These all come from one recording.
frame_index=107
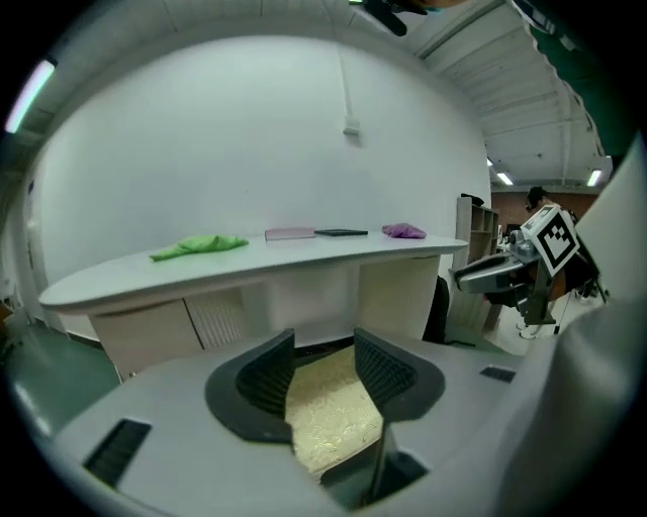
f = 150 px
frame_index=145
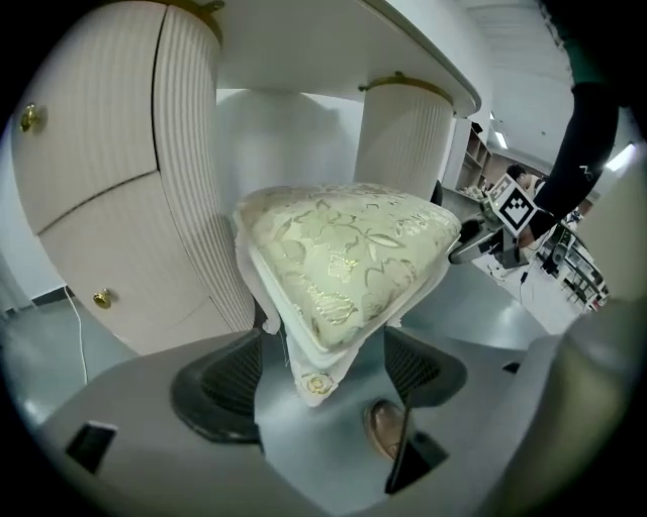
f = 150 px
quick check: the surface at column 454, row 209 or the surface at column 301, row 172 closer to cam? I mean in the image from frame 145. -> That's the surface at column 301, row 172.
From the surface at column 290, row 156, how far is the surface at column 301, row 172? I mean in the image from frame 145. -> They're about 89 millimetres apart.
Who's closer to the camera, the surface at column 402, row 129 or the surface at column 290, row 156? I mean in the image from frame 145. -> The surface at column 402, row 129 sits closer.
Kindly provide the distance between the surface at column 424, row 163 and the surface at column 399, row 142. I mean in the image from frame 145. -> My estimate is 90 millimetres.
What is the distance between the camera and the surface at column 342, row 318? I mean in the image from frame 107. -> Estimated at 878 millimetres.
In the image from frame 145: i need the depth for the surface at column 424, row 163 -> Its depth is about 349 millimetres.
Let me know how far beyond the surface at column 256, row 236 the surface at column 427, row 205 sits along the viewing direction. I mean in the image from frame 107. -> Just about 295 millimetres.
